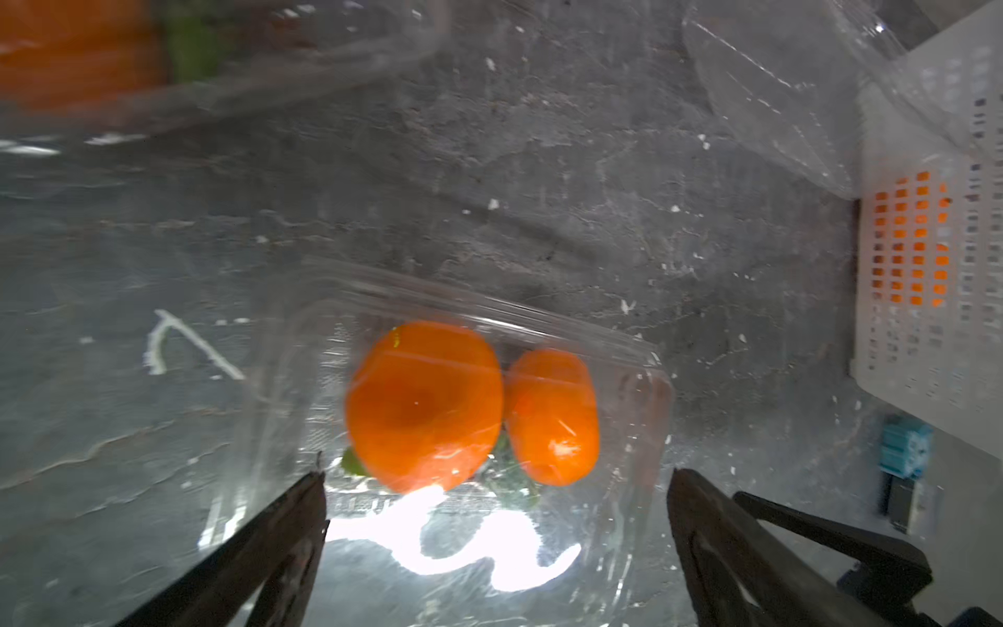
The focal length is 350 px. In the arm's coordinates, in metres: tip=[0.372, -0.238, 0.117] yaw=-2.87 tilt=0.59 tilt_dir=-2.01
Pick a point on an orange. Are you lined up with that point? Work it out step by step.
Orange: pixel (559, 453)
Spot straight below the gripper: (423, 394)
Gap right in the picture ~ 0.054 m
Gap up in the picture ~ -0.020 m
Picture right, in the arm's axes = (cos(yaw), sin(yaw)) = (cos(-2.87), sin(-2.87)) = (-0.963, -0.268)
Picture up, in the arm's axes = (-sin(yaw), cos(yaw)) = (0.268, -0.963)
Move = gap right * picture right + gap up * picture up = 0.054 * (-0.963, -0.268) + (-0.020) * (0.268, -0.963) = (-0.057, 0.005) m
New position = tip + move = (0.372, -0.238) + (-0.057, 0.005) = (0.315, -0.233) m
Length of the move = sqrt((-0.057)**2 + 0.005**2) = 0.057 m
Lined up (within 0.02 m)? 0.057 >= 0.02, so no
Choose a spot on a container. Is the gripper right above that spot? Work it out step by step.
Container: pixel (478, 554)
Spot straight below the gripper: (423, 394)
Gap right in the picture ~ 0.033 m
Gap up in the picture ~ -0.095 m
Picture right, in the arm's axes = (cos(yaw), sin(yaw)) = (cos(-2.87), sin(-2.87)) = (-0.963, -0.268)
Picture up, in the arm's axes = (-sin(yaw), cos(yaw)) = (0.268, -0.963)
Move = gap right * picture right + gap up * picture up = 0.033 * (-0.963, -0.268) + (-0.095) * (0.268, -0.963) = (-0.057, 0.083) m
New position = tip + move = (0.372, -0.238) + (-0.057, 0.083) = (0.315, -0.155) m
Length of the move = sqrt((-0.057)**2 + 0.083**2) = 0.101 m
Lined up (within 0.02 m)? 0.101 >= 0.02, so no
